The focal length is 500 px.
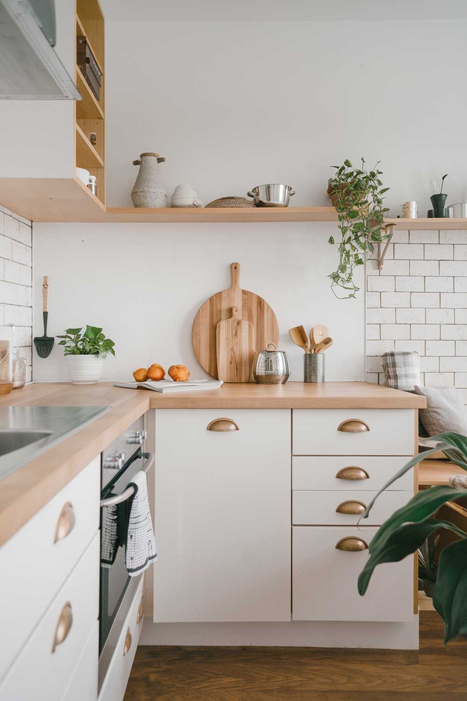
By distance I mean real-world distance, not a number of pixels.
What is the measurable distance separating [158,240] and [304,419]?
1202 millimetres

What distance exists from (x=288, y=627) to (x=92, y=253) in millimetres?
1882

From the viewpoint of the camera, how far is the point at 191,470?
1875 mm

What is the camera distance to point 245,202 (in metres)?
2.28

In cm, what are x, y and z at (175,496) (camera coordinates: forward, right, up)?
(187, -22, -54)

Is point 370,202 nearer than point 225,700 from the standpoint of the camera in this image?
No

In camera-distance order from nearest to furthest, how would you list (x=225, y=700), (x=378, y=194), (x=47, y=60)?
1. (x=47, y=60)
2. (x=225, y=700)
3. (x=378, y=194)

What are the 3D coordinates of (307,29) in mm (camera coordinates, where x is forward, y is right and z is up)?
(2510, 369, 1598)

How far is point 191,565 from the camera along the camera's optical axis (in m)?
1.87

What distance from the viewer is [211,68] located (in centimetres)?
251

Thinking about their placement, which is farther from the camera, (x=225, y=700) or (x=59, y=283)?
(x=59, y=283)

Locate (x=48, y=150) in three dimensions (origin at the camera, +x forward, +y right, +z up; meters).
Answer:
(1.73, -0.63, 0.69)

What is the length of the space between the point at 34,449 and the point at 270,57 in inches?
92.5

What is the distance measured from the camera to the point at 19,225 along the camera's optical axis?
231 centimetres

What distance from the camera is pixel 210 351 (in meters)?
2.48

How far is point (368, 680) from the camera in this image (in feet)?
5.74

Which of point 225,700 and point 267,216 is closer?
point 225,700

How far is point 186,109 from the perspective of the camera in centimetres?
252

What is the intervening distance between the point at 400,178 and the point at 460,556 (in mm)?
2167

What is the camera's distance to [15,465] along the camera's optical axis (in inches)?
32.3

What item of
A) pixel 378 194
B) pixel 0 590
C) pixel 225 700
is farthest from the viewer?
pixel 378 194

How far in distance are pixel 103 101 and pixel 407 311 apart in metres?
1.73

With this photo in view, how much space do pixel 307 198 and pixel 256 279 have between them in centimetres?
48
